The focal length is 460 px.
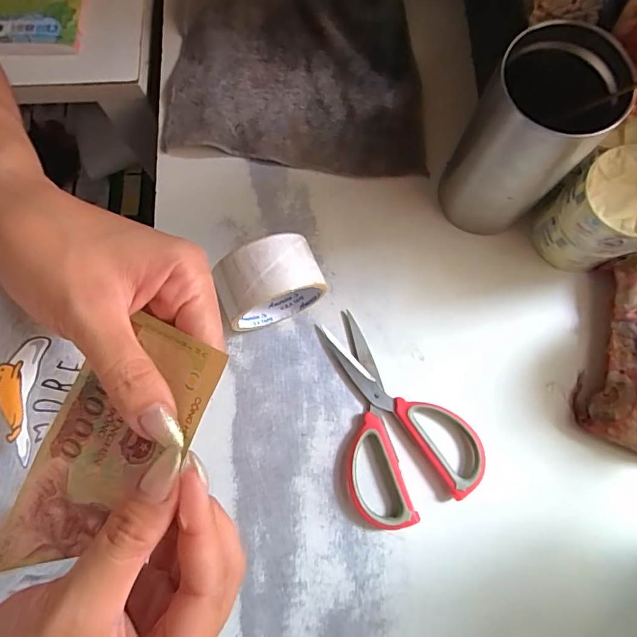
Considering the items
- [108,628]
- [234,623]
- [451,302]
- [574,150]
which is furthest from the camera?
[451,302]

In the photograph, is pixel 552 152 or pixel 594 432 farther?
pixel 594 432

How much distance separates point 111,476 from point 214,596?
59 mm

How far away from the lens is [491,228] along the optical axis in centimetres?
42.5

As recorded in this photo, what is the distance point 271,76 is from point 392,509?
1.432ft

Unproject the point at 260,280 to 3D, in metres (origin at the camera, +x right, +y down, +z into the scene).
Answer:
(-0.044, -0.028, 0.344)

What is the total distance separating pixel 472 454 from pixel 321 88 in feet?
1.260

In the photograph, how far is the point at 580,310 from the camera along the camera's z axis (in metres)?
0.426

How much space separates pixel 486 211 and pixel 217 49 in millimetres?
320

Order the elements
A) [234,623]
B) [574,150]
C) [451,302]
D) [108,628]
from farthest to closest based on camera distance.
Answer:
[451,302] > [234,623] > [574,150] > [108,628]

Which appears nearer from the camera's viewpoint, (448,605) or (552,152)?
(552,152)

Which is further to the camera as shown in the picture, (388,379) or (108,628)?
(388,379)

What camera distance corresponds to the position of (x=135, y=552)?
0.155m

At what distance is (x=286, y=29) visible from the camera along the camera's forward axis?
1.577 feet

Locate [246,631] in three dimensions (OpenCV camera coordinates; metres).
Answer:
(-0.059, 0.254, 0.368)

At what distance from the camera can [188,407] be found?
17.2 cm

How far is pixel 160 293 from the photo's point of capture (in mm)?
180

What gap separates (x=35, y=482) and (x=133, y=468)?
0.046 m

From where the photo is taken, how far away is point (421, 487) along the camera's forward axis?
39.3 cm

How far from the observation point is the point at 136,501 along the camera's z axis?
0.161m

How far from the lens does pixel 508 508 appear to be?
0.394 m

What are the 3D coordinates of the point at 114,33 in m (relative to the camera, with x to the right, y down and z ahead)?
(-0.212, -0.296, 0.473)

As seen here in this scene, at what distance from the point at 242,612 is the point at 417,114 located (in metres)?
0.478
